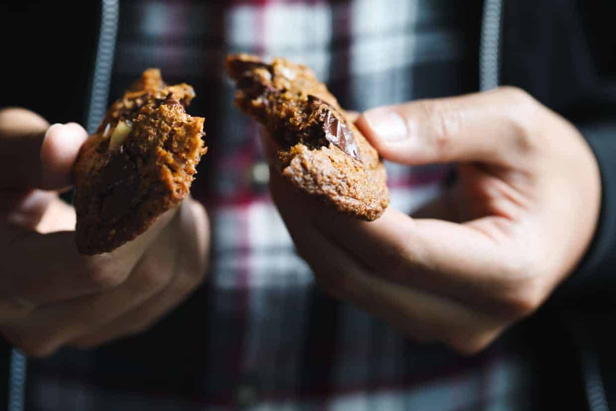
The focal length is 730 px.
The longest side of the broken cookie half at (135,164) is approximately 72 mm.
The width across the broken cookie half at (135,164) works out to 41 mm.
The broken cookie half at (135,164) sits 270 mm from the camera.
